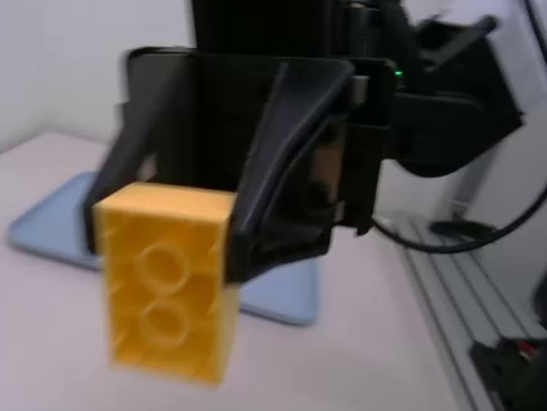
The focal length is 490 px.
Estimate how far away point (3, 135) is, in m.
0.802
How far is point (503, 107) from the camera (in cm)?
24.6
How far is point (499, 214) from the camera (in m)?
0.840
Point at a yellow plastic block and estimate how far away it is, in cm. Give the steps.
Position in the image: (174, 308)
Edges: (163, 184), (172, 373)
Size in the image = √((172 - 163)² + (373 - 184)²) = 189 px
Real size ≈ 4.7 cm
Depth = focal length · real size / size in the image = 490 · 4.7 / 189 = 12.2 cm
